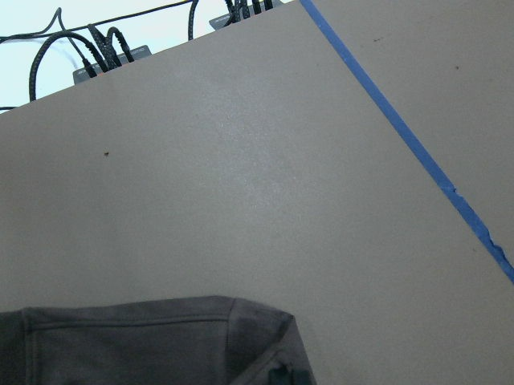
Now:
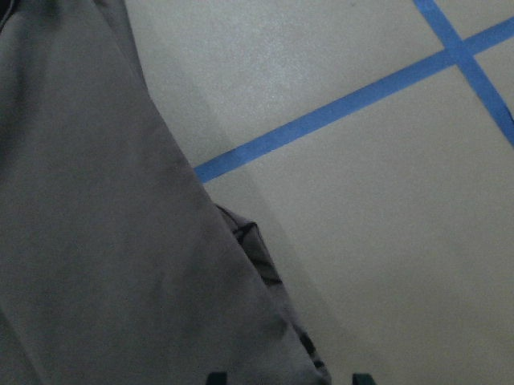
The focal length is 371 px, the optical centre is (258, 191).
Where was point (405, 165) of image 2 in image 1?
out of view
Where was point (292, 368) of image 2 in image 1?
out of view
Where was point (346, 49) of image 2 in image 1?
out of view
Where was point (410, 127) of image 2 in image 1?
out of view
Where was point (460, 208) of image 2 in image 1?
out of view
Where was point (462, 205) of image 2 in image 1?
out of view
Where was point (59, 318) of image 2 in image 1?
out of view
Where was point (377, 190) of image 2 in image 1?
out of view
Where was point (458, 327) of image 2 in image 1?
out of view
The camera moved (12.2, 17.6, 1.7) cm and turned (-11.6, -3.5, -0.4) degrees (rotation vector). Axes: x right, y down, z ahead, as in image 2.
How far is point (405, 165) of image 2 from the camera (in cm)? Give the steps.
Match in image 1: out of view, so can't triangulate
Depth ≈ 18.4 cm
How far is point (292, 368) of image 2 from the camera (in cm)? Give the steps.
Match in image 1: out of view, so can't triangulate
Depth ≈ 16.4 cm
